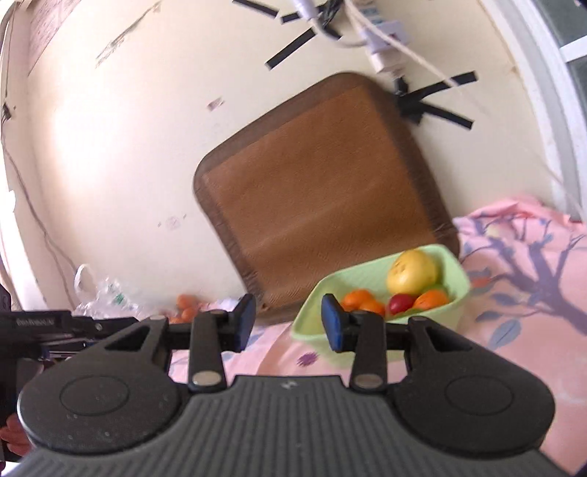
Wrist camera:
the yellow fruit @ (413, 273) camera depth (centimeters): 28
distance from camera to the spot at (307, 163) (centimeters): 42
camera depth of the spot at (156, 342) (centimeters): 7
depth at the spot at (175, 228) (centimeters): 55
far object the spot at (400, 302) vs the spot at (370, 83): spot at (370, 83)
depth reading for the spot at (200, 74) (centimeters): 45
